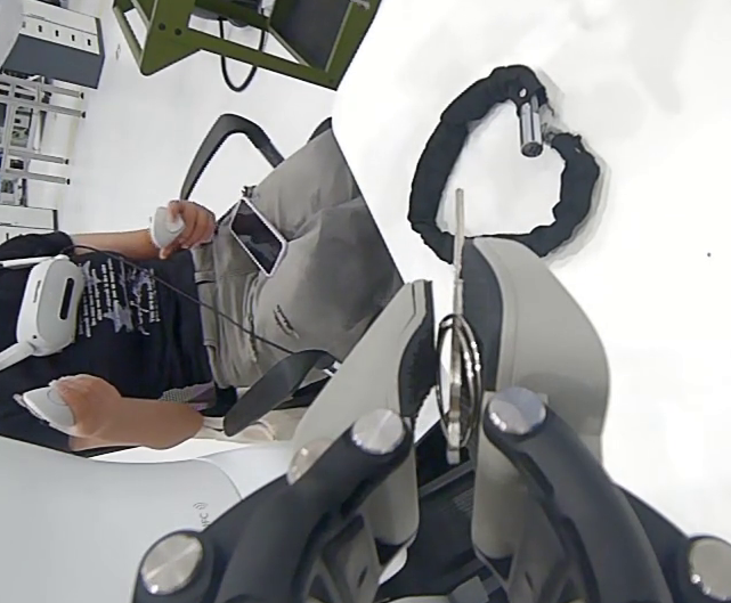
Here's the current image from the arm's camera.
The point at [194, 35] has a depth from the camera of 36.8 inches.
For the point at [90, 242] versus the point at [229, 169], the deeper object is the point at [229, 169].
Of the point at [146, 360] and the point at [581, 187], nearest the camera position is the point at [581, 187].
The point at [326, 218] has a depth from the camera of 34.2 inches.
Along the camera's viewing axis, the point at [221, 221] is 43.2 inches out.
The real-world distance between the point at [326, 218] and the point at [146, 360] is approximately 15.7 inches.
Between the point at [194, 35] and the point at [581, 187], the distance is 30.6 inches.
